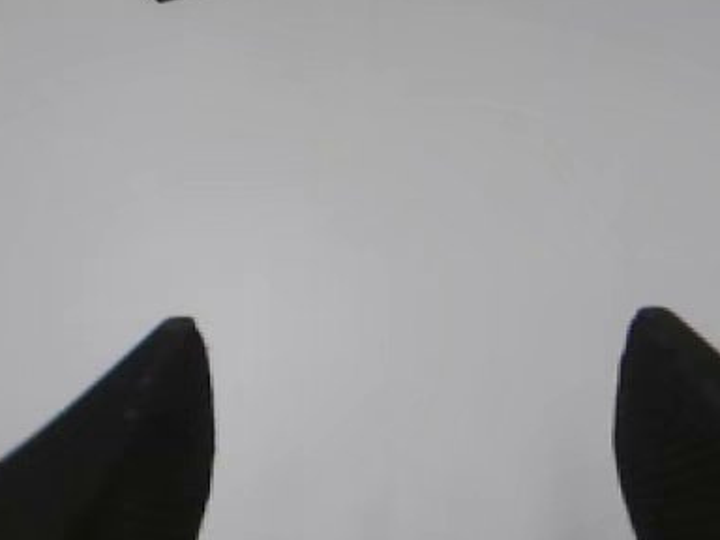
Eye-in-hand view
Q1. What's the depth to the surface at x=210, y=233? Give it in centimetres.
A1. 38.1

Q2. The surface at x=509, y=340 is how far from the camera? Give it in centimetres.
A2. 35.1

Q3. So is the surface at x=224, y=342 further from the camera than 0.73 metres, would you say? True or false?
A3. False.

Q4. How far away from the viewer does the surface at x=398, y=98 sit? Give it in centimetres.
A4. 40.3

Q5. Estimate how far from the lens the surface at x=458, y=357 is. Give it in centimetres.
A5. 35.0

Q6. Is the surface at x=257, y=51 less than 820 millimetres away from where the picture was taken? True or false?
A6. True.

